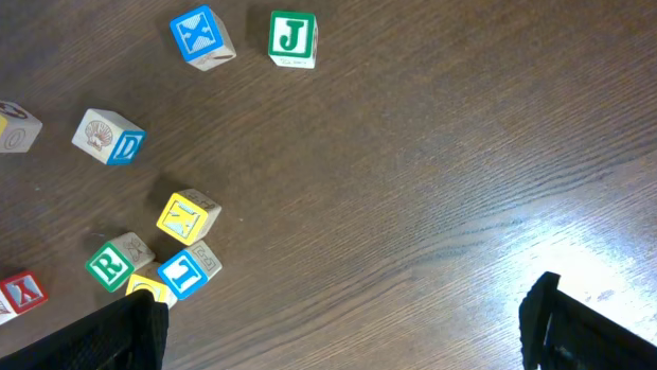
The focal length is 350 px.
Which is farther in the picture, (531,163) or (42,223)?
(42,223)

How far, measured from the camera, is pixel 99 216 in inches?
11.43

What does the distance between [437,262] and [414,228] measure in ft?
0.11

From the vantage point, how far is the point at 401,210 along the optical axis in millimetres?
277

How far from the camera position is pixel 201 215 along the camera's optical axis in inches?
9.96

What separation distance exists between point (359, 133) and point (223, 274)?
164 mm

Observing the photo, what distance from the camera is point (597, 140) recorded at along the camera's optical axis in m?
0.27

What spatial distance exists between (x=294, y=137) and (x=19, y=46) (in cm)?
23.8

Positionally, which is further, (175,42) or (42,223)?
(42,223)

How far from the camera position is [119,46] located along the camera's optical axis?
0.27m

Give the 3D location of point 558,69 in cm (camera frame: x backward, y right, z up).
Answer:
(-26.0, 17.5, 8.8)

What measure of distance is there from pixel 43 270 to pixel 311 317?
0.782ft

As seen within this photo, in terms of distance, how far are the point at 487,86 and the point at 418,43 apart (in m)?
0.06

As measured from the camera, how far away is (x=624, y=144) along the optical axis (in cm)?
26.4

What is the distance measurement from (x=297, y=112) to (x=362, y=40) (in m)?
0.07

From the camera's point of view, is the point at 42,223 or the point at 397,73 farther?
the point at 42,223

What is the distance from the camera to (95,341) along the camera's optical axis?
0.07 meters

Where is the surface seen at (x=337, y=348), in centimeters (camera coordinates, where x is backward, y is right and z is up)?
(-29.3, 0.8, -14.0)

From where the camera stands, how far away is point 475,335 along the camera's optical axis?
286mm

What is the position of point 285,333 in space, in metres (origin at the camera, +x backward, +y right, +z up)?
(-0.293, -0.037, -0.127)

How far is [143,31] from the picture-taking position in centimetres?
27.2
